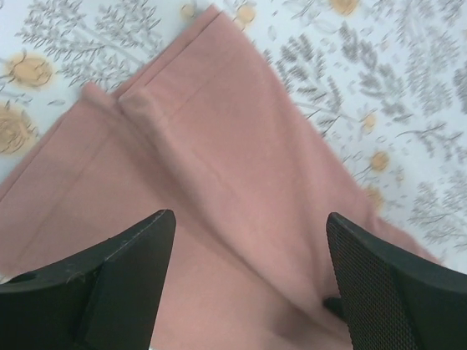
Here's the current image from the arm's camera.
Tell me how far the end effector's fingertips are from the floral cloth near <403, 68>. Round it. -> Looks like 23cm.
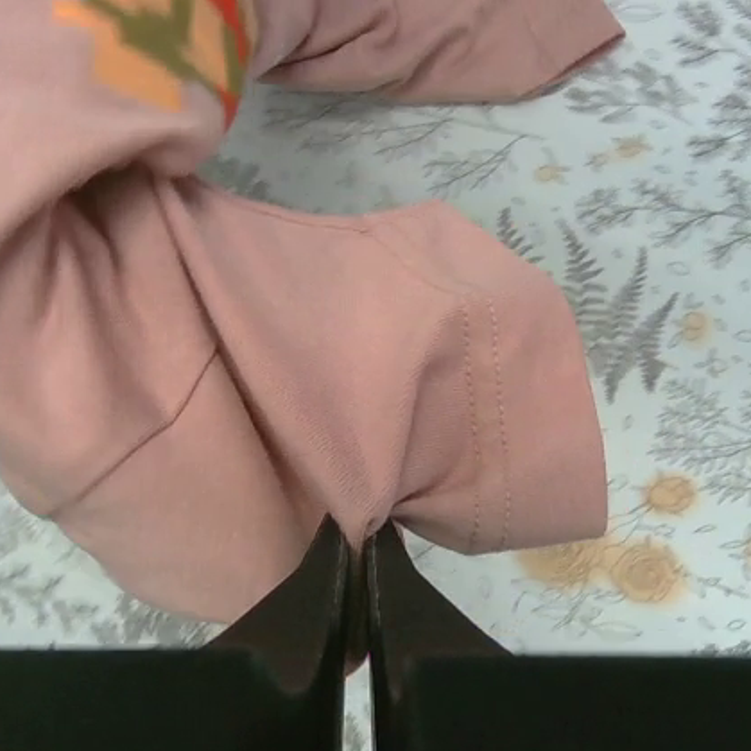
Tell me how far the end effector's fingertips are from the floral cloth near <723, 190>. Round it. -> Looks like 29cm.
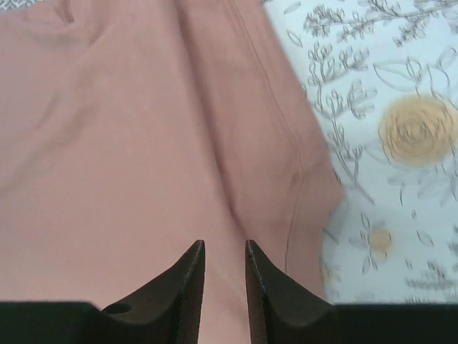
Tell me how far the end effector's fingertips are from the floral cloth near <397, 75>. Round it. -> Looks like 14cm.
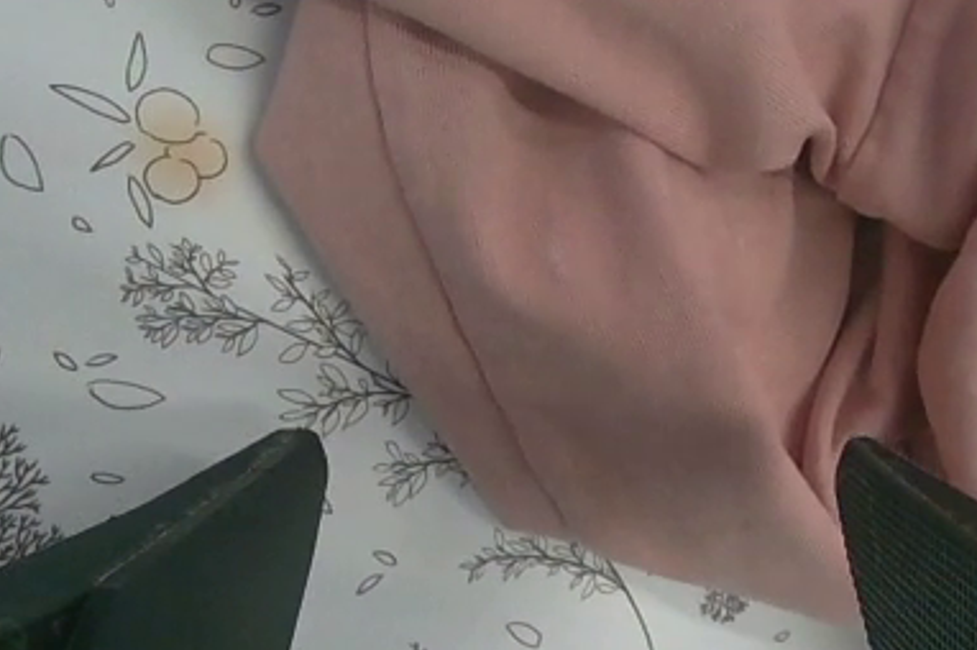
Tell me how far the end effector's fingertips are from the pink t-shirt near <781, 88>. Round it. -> Looks like 6cm.
